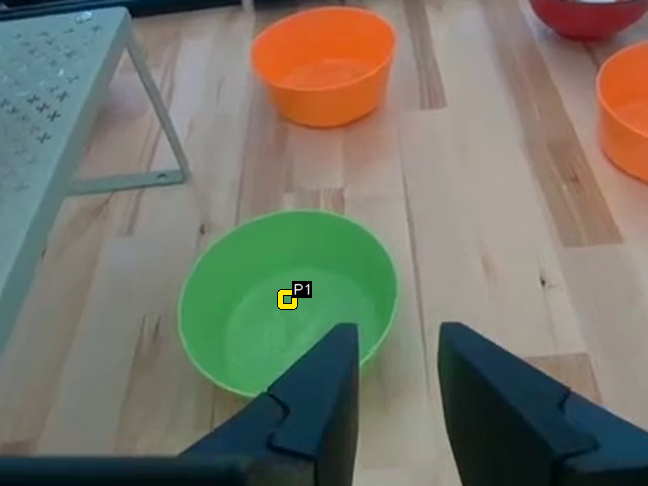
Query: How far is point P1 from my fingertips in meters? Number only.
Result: 0.237
